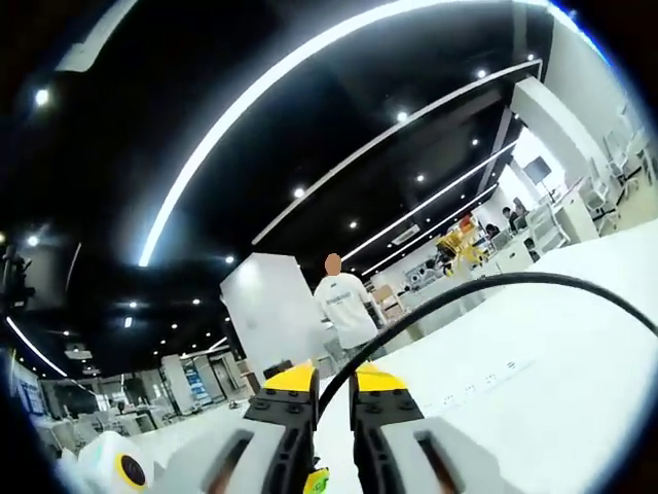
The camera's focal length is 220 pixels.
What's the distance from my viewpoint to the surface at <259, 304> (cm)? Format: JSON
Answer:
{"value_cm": 296.8}
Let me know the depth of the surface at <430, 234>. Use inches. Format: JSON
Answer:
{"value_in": 205.2}
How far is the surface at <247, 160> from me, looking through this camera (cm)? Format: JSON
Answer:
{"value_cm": 211.9}
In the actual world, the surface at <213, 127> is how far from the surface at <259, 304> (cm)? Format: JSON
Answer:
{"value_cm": 239.6}
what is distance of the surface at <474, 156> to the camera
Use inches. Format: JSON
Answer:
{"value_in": 151.9}
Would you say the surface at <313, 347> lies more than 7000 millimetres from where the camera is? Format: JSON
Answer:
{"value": false}
